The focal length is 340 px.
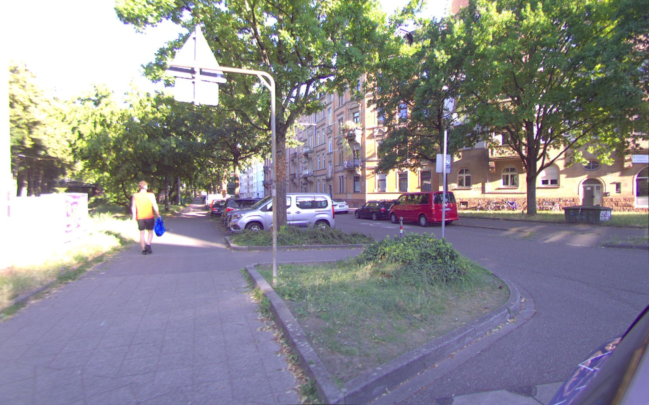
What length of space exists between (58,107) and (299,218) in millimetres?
19911

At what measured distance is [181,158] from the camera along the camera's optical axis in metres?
26.0

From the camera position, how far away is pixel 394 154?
2497cm

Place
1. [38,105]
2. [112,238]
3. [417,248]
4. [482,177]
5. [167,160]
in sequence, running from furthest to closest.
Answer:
1. [38,105]
2. [482,177]
3. [167,160]
4. [112,238]
5. [417,248]

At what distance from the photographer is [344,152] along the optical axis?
42388mm

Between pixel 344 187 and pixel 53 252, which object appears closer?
pixel 53 252

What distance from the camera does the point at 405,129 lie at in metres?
25.0

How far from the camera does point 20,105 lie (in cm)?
3381

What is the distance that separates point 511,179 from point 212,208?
84.9 ft

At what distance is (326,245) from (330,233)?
0.82 m

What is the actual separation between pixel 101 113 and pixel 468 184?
30.7 m

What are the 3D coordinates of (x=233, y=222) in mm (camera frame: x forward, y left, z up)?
(12713, 3269, -887)

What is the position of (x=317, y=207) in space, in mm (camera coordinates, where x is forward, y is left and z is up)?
(13733, 112, -358)

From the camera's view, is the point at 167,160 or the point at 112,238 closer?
the point at 112,238

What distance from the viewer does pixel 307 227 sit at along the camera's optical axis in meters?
13.5

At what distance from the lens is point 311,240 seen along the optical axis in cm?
1042

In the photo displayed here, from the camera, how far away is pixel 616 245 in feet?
34.8

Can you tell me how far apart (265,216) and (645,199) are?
29463 millimetres

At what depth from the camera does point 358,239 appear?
11.4 meters

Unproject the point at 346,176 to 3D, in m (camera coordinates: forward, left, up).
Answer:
(41.67, -3.34, 2.67)

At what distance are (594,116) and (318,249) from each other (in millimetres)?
19364

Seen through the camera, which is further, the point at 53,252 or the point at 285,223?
the point at 285,223

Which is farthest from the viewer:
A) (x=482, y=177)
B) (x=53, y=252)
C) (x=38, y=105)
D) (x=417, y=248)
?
(x=38, y=105)
